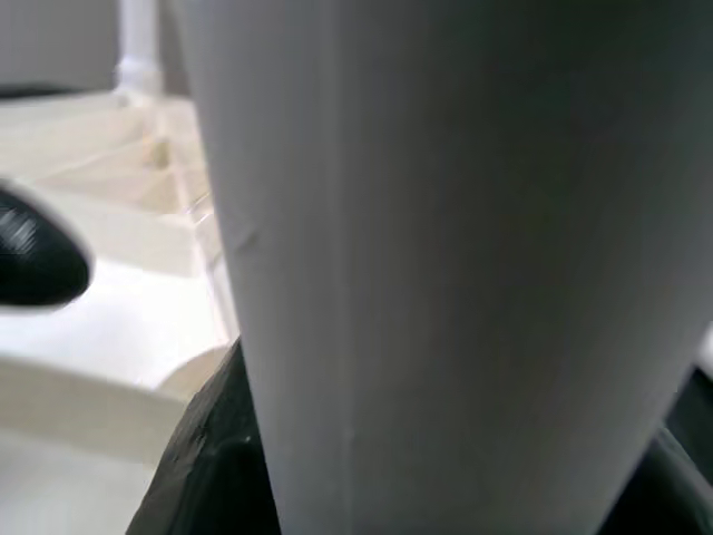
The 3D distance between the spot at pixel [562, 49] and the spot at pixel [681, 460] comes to 5.7 cm.
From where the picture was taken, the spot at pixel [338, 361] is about 5.5 cm away.
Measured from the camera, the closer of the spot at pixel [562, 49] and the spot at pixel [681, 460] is the spot at pixel [562, 49].
